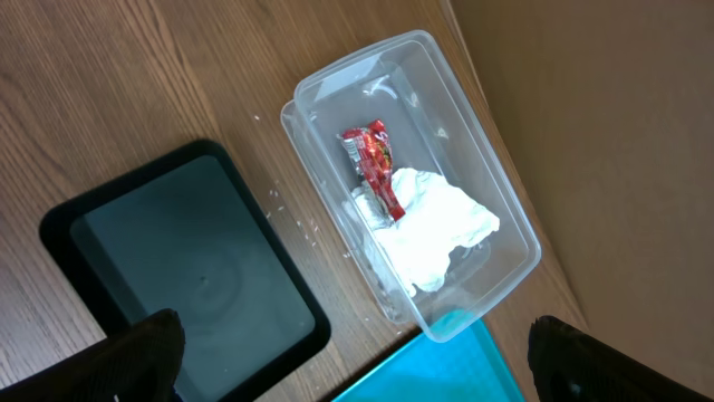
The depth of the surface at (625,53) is 38.4 cm.
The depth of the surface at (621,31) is 37.9 cm.
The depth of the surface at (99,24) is 39.9 cm.
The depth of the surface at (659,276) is 45.3 cm.
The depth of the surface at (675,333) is 46.9 cm.
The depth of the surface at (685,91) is 35.1 cm.
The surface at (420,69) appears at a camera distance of 45.7 cm.
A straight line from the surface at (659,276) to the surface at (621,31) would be 30.2 cm long.
